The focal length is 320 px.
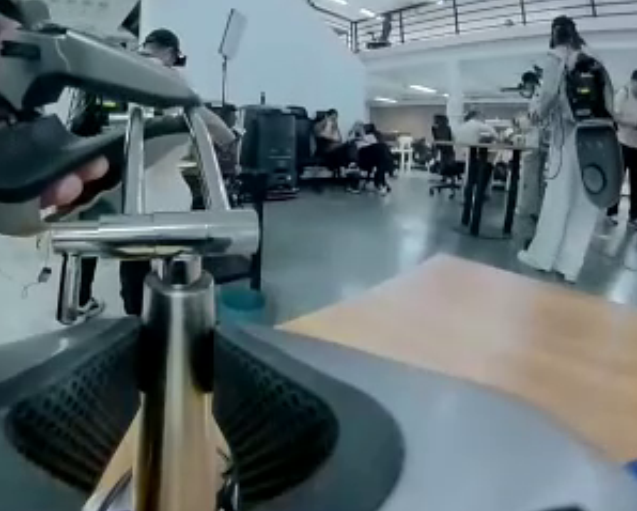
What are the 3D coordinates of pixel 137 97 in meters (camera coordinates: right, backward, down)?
(-0.081, -0.121, -0.073)

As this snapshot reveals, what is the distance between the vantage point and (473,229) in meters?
2.994

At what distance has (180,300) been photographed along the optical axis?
0.096 metres

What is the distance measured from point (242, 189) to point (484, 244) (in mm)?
2190

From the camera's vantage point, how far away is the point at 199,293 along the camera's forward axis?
9.9 cm

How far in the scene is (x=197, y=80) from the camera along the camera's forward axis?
101.65 inches

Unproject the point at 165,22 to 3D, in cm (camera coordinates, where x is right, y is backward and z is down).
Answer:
(-119.4, -210.4, -201.8)

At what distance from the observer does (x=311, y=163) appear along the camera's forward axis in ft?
14.451

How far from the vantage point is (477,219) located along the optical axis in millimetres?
2971

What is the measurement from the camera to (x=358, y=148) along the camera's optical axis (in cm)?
449.8

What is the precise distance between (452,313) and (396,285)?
122mm

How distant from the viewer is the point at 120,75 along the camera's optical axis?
0.111 m

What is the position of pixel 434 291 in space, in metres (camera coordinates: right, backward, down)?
(0.227, -0.680, 0.073)

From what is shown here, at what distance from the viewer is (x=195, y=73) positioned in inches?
100.00
